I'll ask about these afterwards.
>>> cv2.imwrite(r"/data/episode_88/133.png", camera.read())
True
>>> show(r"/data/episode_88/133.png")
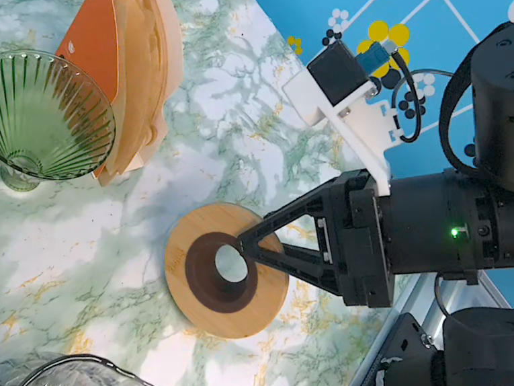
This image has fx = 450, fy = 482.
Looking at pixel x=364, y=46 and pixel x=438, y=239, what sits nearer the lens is pixel x=438, y=239.
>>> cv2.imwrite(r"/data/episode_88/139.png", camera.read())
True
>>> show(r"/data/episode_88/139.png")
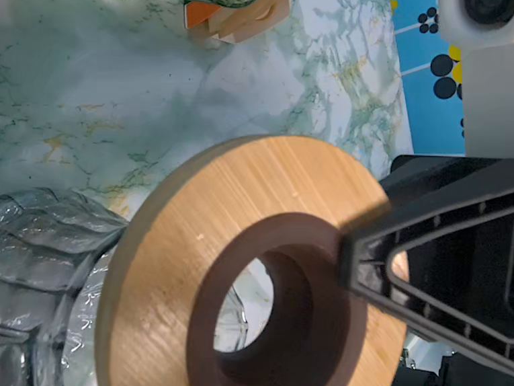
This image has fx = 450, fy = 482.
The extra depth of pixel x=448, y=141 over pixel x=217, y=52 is 34.5cm.
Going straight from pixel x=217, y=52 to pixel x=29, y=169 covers 17.0cm.
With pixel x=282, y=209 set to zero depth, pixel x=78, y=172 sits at 11.1cm.
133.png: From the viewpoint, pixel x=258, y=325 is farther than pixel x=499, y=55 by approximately 11.1cm.
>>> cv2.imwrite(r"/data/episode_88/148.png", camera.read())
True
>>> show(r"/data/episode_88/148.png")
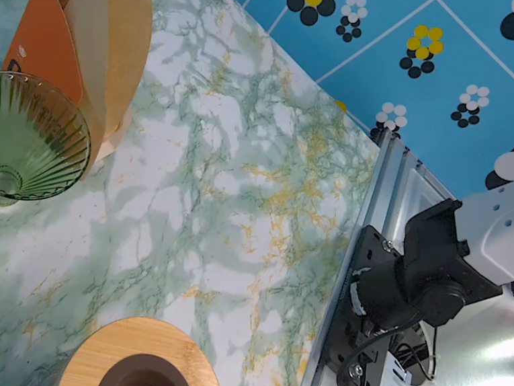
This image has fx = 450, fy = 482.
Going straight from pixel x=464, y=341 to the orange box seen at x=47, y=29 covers 59.9cm.
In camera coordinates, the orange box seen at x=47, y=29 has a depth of 32.3cm.
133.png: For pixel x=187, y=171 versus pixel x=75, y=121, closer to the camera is pixel x=75, y=121.
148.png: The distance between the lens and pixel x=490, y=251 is 41.7cm.
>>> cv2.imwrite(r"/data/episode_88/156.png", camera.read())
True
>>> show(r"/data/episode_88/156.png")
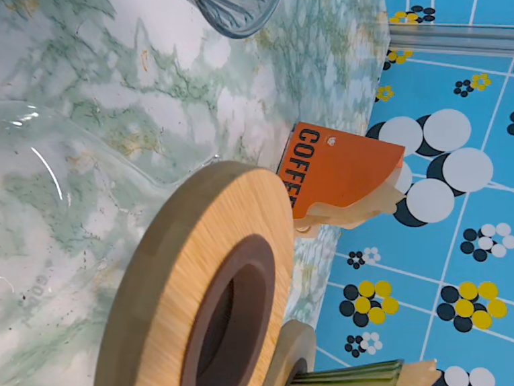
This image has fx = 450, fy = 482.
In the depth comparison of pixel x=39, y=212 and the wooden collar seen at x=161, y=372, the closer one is the wooden collar seen at x=161, y=372.
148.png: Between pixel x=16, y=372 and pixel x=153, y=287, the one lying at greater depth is pixel x=153, y=287.
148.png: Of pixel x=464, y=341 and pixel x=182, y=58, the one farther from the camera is pixel x=464, y=341.
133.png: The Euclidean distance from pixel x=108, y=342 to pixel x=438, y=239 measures 22.8cm.
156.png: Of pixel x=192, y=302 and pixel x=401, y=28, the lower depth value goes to pixel x=192, y=302.
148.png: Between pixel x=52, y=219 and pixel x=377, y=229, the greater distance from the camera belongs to pixel x=377, y=229.
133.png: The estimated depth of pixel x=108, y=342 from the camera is 32.0cm.
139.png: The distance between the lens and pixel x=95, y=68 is 24.1cm.
